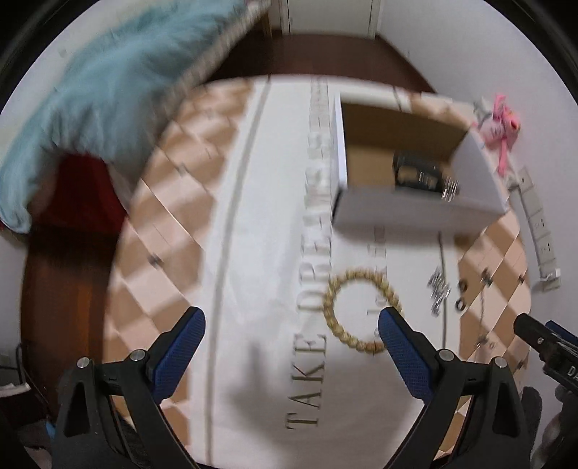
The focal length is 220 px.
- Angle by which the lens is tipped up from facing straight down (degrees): 22 deg
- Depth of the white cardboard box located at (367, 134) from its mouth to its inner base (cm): 7.2cm
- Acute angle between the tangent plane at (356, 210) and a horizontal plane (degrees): 87 deg
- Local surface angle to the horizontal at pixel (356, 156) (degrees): 2 deg
